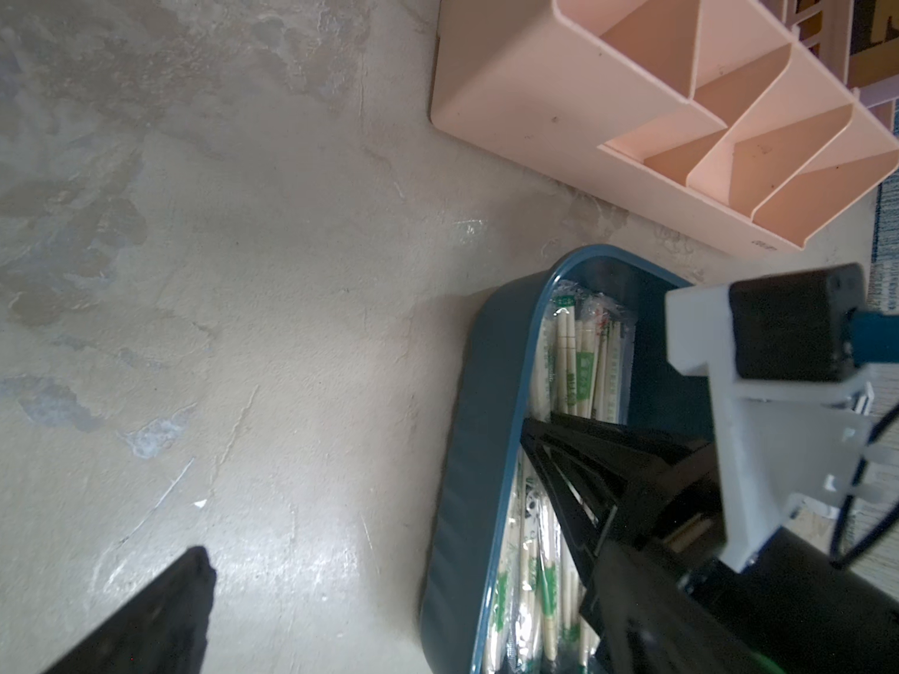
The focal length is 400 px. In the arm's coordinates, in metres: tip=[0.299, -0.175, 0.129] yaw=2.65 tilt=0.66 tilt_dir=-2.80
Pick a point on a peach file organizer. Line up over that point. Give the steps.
Peach file organizer: pixel (668, 104)
Going straight down, the gripper lands at: (307, 454)
Error right in the image ≈ 0.131 m
Error up in the image ≈ 0.146 m
Image right, in the arm's axes = (cos(yaw), sin(yaw)) = (cos(2.65), sin(2.65)) = (-0.882, 0.472)
Image up, in the arm's axes = (-sin(yaw), cos(yaw)) = (-0.472, -0.882)
Move = error right · image right + error up · image up = 0.131 · (-0.882, 0.472) + 0.146 · (-0.472, -0.882) = (-0.184, -0.067) m
New position = tip + move = (0.299, -0.175) + (-0.184, -0.067) = (0.115, -0.242) m
Length of the move = √((-0.184)² + (-0.067)²) = 0.196 m
Lined up before moving (within 0.02 m)? 0.196 ≥ 0.02, so no
